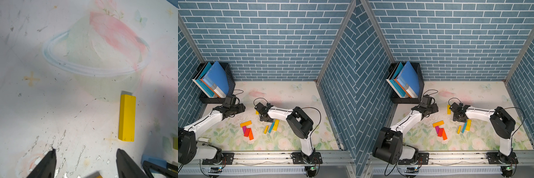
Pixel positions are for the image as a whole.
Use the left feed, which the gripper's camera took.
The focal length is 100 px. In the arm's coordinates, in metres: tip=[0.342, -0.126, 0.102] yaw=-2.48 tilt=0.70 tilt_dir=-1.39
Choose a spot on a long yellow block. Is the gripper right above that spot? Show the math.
Long yellow block: pixel (127, 118)
Where the gripper would land: (68, 131)
Offset right in the image ~ 0.119 m
Offset up in the image ~ 0.020 m
Image right, in the arm's axes = (cos(yaw), sin(yaw)) = (cos(-2.48), sin(-2.48)) = (-0.789, -0.614)
Image up, in the arm's axes = (-sin(yaw), cos(yaw)) = (0.614, -0.789)
Move = offset right * image right + offset up * image up = 0.119 * (-0.789, -0.614) + 0.020 * (0.614, -0.789) = (-0.082, -0.089) m
Goal = tip + move = (0.342, -0.126) + (-0.082, -0.089) = (0.260, -0.215) m
Distance to move = sqrt((-0.082)**2 + (-0.089)**2) = 0.121 m
Lined up (within 0.02 m)? 0.121 >= 0.02, so no
